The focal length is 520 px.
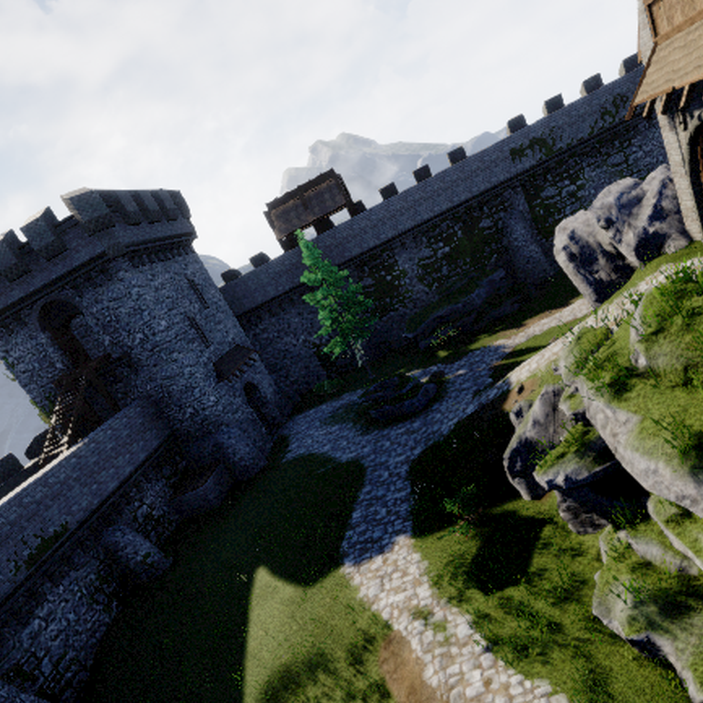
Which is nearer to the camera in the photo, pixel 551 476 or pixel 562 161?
pixel 551 476

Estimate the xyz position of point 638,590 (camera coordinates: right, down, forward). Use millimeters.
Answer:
(5846, 4853, 9621)

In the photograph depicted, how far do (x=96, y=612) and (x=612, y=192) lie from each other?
27229mm

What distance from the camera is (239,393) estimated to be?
34481 mm

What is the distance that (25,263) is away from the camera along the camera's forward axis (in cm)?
2923

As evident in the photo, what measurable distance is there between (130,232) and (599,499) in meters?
27.7

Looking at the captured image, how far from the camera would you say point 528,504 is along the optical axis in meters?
15.1

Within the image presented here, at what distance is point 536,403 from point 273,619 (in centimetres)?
1126

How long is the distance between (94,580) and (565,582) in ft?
65.6

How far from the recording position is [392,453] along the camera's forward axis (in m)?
23.0

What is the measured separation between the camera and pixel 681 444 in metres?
7.95

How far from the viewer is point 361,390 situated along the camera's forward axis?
3533 cm

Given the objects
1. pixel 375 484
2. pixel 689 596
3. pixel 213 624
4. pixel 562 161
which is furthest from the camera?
pixel 562 161

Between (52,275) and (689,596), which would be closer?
(689,596)

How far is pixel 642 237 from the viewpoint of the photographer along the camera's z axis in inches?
725

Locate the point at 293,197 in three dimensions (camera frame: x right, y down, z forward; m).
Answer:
(-4.37, -11.73, 42.88)

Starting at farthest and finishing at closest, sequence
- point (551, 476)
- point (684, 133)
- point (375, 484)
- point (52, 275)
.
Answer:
point (52, 275), point (375, 484), point (684, 133), point (551, 476)

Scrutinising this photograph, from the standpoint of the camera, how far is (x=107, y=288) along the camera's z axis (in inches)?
1171

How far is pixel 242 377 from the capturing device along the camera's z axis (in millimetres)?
36031

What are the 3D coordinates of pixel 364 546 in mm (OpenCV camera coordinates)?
(471, 6851, 17477)

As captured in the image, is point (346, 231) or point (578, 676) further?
point (346, 231)

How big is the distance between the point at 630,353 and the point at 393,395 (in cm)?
1753

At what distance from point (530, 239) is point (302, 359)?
20.4 meters
